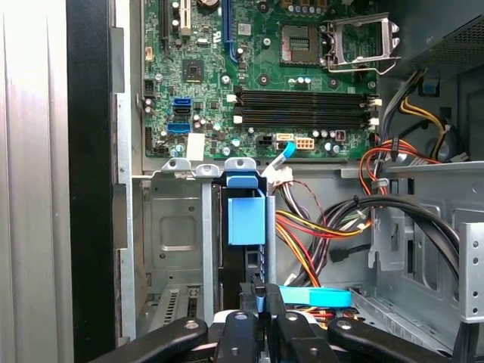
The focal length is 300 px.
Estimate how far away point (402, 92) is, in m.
0.308
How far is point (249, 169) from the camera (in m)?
0.160
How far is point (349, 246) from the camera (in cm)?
33.3
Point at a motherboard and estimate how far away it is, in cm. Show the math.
Location: (239, 83)
Opposite edges: (144, 80), (376, 80)
Size in pixels = 376 - 144 = 232 px
Actual size ~ 23.9 cm
Depth = focal length * actual size / size in pixels = 300 * 23.9 / 232 = 30.9 cm
